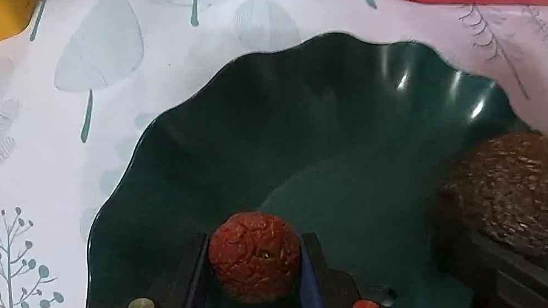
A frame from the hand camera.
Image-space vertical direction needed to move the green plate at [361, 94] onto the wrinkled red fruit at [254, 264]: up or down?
down
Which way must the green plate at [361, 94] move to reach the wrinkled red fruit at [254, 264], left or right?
left
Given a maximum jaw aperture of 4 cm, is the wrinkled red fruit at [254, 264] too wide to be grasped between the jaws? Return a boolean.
false
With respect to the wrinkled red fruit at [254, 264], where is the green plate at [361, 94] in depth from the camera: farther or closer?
farther
